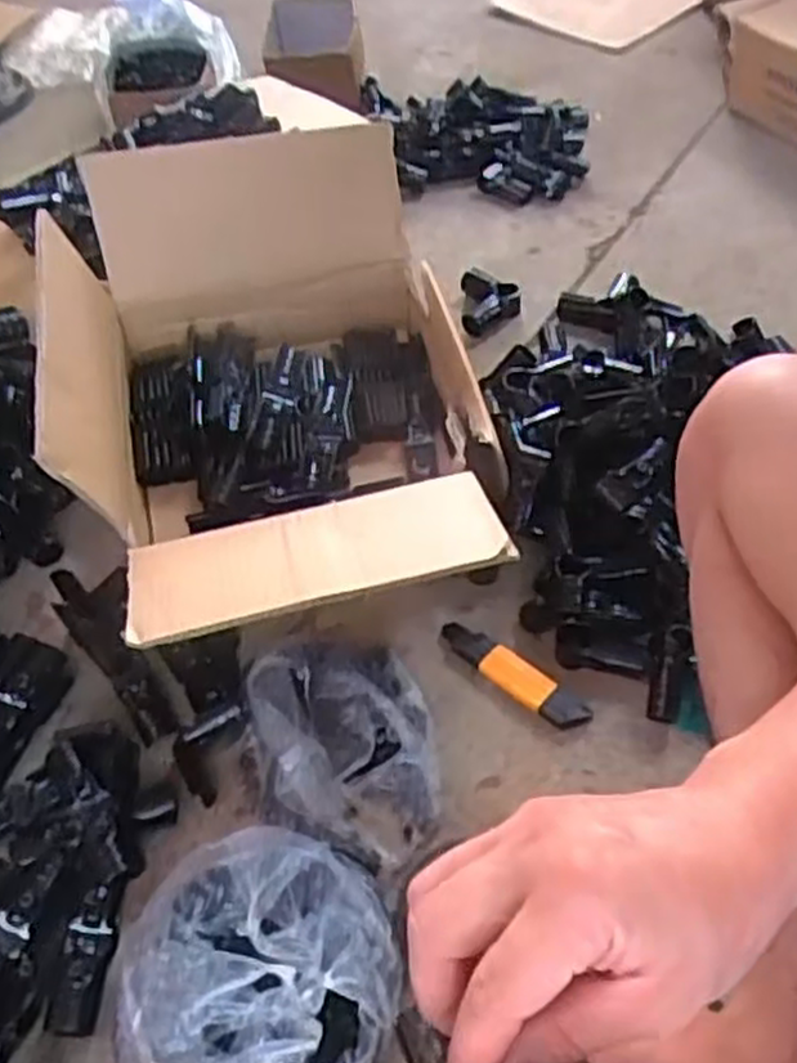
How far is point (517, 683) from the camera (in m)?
0.837
